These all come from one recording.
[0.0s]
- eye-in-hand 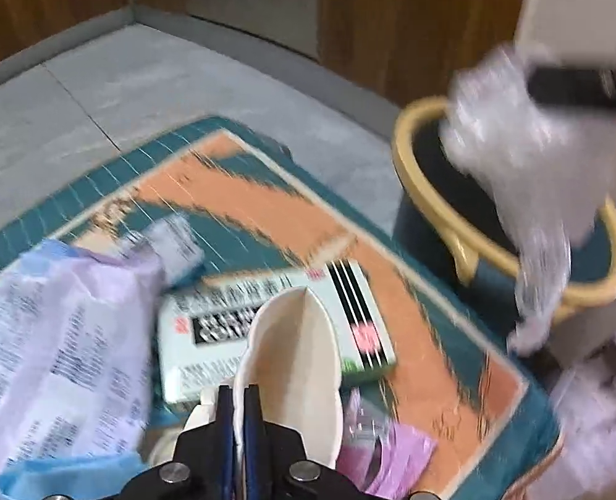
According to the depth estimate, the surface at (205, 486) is 2.7 inches from the camera.
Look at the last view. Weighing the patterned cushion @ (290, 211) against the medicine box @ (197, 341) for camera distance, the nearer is the medicine box.
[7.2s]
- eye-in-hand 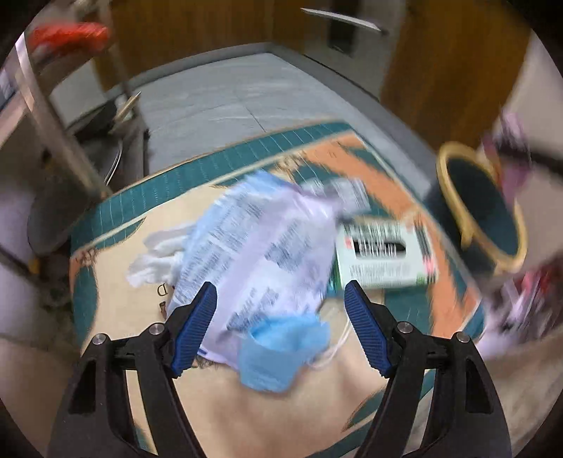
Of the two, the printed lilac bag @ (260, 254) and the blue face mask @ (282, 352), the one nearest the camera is the blue face mask.
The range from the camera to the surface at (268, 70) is 39.2 inches.
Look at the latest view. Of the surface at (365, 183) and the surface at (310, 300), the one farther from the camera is the surface at (365, 183).
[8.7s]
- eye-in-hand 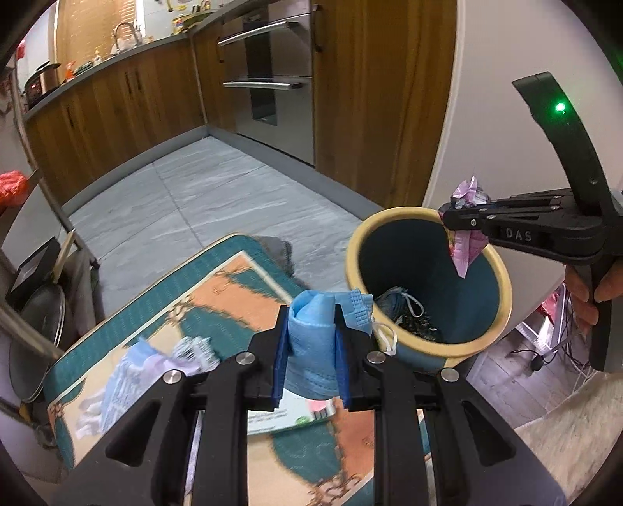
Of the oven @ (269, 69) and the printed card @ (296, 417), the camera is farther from the oven.
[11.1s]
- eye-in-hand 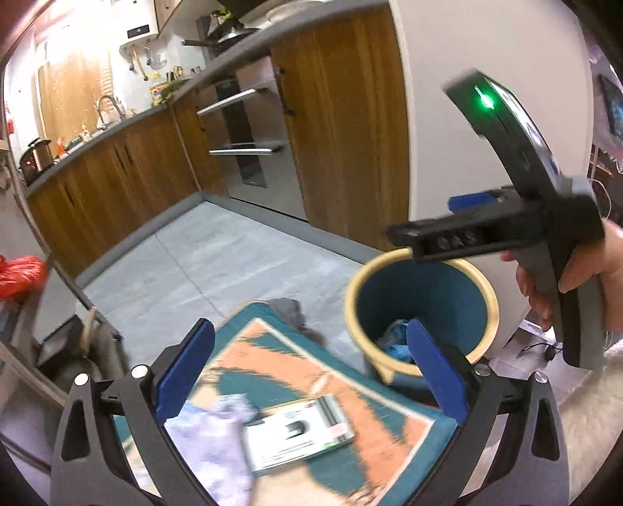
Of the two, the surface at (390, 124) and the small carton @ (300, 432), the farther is the surface at (390, 124).
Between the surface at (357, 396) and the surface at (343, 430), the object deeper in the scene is the surface at (357, 396).
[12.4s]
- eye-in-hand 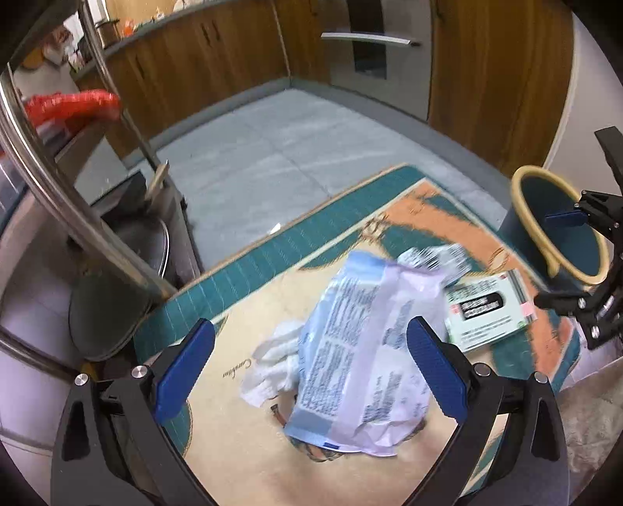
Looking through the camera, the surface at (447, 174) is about 26.2 inches away.
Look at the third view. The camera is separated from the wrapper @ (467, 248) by 6.8 inches.
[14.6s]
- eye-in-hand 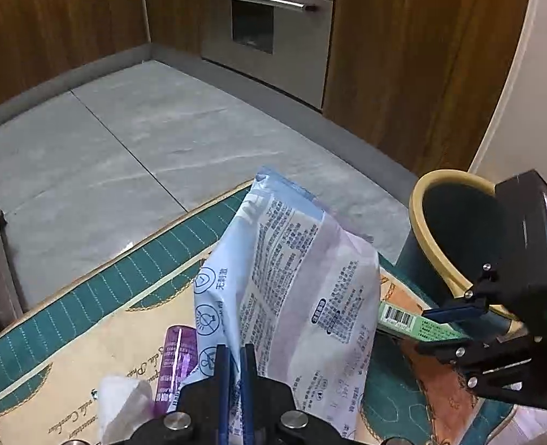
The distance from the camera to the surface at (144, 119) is 40.5 inches.
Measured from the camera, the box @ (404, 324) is 9.6 inches away.
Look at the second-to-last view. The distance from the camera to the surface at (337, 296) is 8.1 inches.
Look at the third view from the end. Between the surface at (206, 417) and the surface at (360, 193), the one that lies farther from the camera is the surface at (360, 193).
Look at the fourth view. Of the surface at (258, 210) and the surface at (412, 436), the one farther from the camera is the surface at (258, 210).
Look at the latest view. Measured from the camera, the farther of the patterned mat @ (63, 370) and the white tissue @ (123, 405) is the patterned mat.
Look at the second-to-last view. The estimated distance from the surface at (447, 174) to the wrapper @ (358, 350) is 28.3 inches.
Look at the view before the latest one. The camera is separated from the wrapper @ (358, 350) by 7.5 inches.
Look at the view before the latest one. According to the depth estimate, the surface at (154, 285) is 10.4 inches from the camera.
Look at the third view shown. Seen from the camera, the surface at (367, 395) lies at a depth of 2.4 inches.
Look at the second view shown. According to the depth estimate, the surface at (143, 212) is 9.7 inches from the camera.
